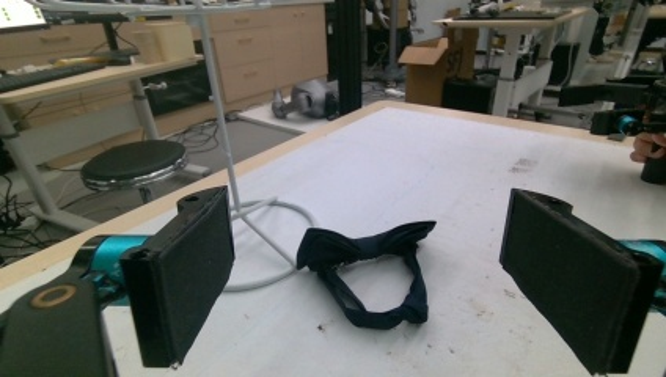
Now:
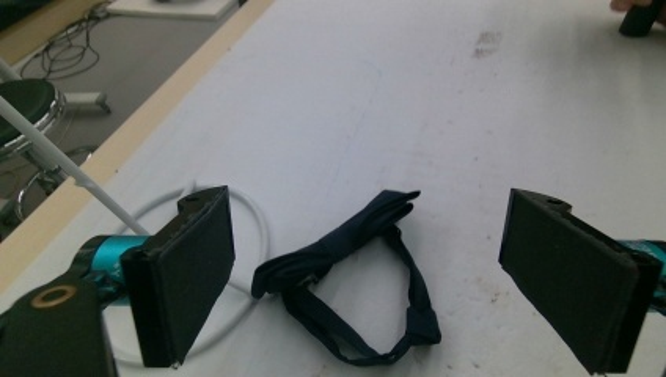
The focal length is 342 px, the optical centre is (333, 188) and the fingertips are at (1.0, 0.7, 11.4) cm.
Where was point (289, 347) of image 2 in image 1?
[310, 303]
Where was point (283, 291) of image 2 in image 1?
[319, 270]
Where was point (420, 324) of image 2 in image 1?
[412, 301]
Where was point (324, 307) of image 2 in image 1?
[343, 283]
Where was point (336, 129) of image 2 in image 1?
[388, 191]
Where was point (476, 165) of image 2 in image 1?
[491, 233]
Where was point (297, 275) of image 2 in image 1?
[332, 257]
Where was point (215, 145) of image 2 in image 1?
[297, 182]
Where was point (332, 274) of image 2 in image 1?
[356, 271]
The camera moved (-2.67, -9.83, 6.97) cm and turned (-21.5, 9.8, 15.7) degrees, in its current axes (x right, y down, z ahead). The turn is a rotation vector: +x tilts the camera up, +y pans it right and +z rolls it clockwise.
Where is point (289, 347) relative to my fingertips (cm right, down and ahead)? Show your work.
Match in image 1: (310, 303)
Lens distortion: small
With the camera's turn undone = (310, 303) rotated by (21.5, -9.8, -15.7) degrees = (267, 183)
Shift in y = 183 − 347 = -164 px
Pixels from centre = 183 − 188 = -5 px
Depth = (focal length × move down − pixels from centre × move ahead) / shift = (342 × (-9.83) − (-5) × 6.97) / (-164) = (-3361.86 − (-34.85)) / (-164) = -3327.01 / (-164) = 20.3 cm
Right of the camera = (x − centre x) × depth / focal length = (289 − 333) × 20.3 / 342 = -2.6 cm
Down from the camera = (y − centre y) × depth / focal length = (347 − 188) × 20.3 / 342 = 9.4 cm
From the fingertips = (right, down, depth) − fingertips = (-2.6, 9.4, 20.3) − (1.0, 0.7, 11.4) = (-3.6, 8.7, 8.9) cm
Between the fingers? no
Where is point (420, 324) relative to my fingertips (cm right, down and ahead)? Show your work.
Match in image 1: (412, 301)
Lens distortion: small
With the camera's turn undone = (412, 301) rotated by (21.5, -9.8, -15.7) degrees = (359, 153)
Shift in y = 153 − 324 = -171 px
Pixels from centre = 153 − 188 = -35 px
Depth = (focal length × move down − pixels from centre × move ahead) / shift = (342 × (-9.83) − (-35) × 6.97) / (-171) = (-3361.86 − (-243.95)) / (-171) = -3117.91 / (-171) = 18.2 cm
Right of the camera = (x − centre x) × depth / focal length = (420 − 333) × 18.2 / 342 = 4.6 cm
Down from the camera = (y − centre y) × depth / focal length = (324 − 188) × 18.2 / 342 = 7.2 cm
From the fingertips = (right, down, depth) − fingertips = (4.6, 7.2, 18.2) − (1.0, 0.7, 11.4) = (3.6, 6.5, 6.8) cm
Between the fingers? no
